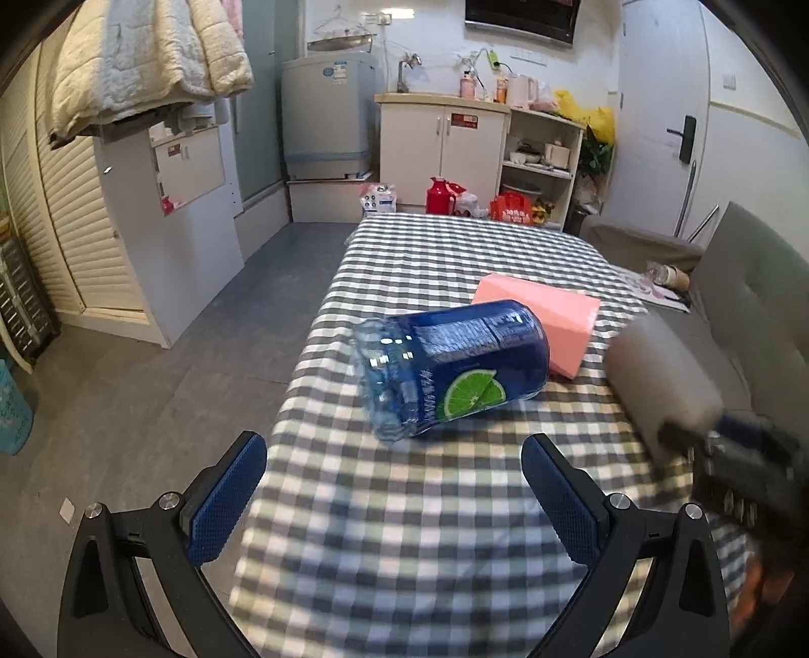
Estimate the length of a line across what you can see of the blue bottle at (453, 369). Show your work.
True size ≈ 6.1 cm
Opposite edges: (442, 310), (463, 417)
Size in pixels = √((463 − 442)² + (417 − 310)²) = 109 px
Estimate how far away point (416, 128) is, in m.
1.44
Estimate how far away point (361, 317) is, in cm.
27.7
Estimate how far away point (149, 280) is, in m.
0.82
